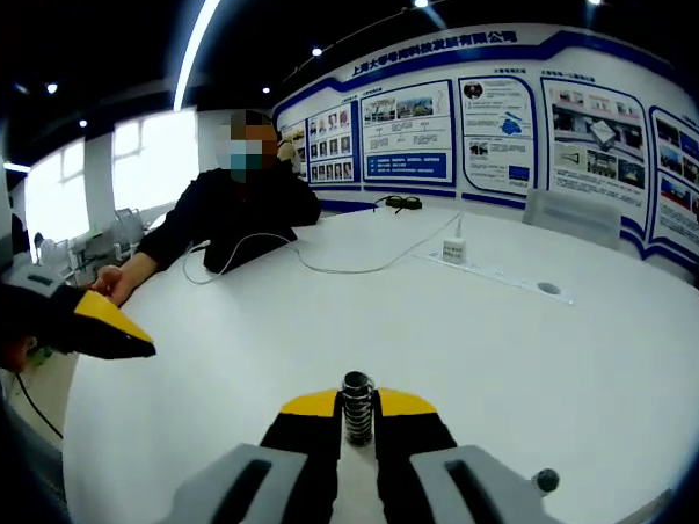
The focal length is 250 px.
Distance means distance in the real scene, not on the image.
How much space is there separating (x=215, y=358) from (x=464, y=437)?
215mm

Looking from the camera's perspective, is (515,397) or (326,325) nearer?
(515,397)

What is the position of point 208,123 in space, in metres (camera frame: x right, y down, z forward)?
(-2.602, -2.570, 3.395)

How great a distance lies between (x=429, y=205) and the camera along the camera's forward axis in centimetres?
228.2

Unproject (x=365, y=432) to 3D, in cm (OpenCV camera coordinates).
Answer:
(0.8, 9.5, 11.2)

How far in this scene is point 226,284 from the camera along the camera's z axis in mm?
354

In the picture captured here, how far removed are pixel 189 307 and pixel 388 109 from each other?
2683mm

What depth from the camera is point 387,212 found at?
871 mm

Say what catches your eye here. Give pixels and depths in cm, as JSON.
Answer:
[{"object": "back wall", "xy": [493, 116], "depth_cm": 149.9}]

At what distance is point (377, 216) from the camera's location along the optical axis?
2.699 feet

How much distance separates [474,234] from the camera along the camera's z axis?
56.1cm

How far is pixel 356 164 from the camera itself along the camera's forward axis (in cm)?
284.0

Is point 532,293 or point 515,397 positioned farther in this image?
point 532,293

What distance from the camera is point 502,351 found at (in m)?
0.177

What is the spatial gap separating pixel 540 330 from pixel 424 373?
147mm

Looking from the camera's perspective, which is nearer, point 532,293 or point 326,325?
point 326,325

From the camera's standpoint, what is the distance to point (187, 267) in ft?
1.476

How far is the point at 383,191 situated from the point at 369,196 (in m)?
0.232
